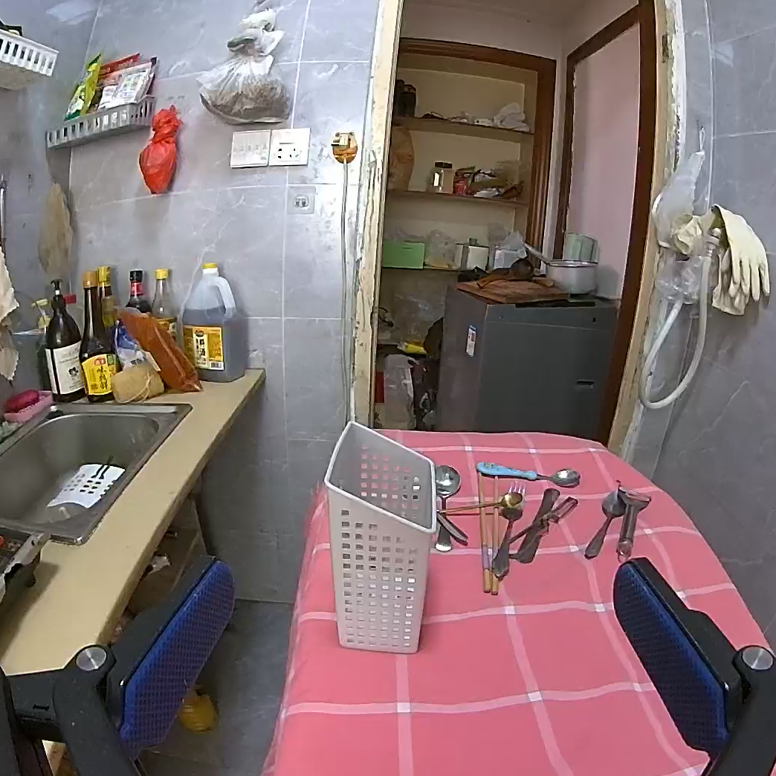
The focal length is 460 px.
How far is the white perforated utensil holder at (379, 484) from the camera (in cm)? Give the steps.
True size ~ 19.0 cm
Edges: (378, 432), (384, 650)
Size in the image = sqrt((384 - 378)**2 + (650 - 432)**2) = 218 px
Distance from the camera = focal length * true size / size in the image = 460 * 19.0 / 218 = 40.1 cm
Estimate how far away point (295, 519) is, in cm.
117.2
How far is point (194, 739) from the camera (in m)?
0.816
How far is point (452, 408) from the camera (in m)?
1.739
